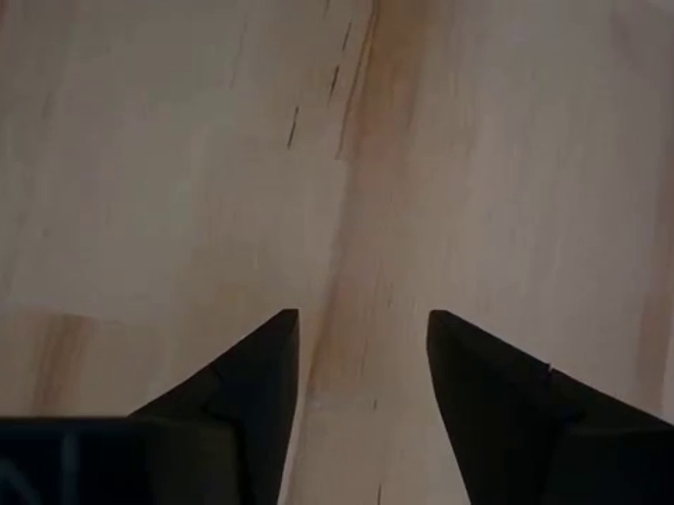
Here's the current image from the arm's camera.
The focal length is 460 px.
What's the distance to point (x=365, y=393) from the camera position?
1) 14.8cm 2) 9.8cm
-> 1
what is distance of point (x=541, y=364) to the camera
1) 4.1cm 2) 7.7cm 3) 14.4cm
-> 2
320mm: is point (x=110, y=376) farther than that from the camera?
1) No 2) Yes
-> 1
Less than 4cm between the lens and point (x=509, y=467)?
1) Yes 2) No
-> 2
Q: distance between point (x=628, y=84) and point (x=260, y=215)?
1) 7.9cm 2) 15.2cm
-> 2
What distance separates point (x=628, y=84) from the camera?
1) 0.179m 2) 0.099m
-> 1
